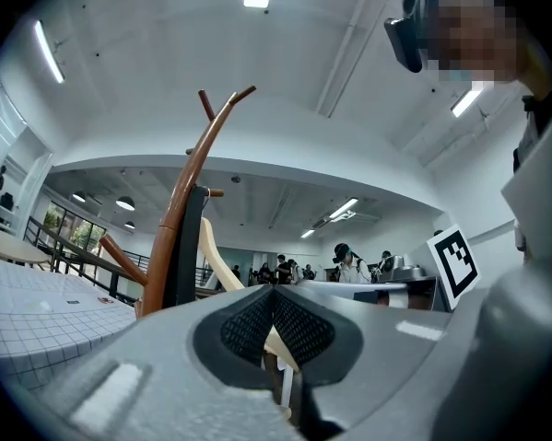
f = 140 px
### Could you estimate how far point (145, 173) is from the camera?
2.80 metres.

### Can you tell how far point (356, 244) is from the camera?
4.37 metres.

### Tell me the distance between point (144, 169) and point (332, 140).
4.35 metres.

### If I'm looking through this camera, how far away is point (144, 169)?
2.68 metres.

### I want to know how far point (320, 248) is from the camera.
5.42 metres.

### How far is point (332, 140) from where the picture was taken?
1.64 metres.

### Determine the distance from point (356, 244) to point (320, 248).
1.44 metres.

### Find the depth of point (160, 143).
1.15 metres.

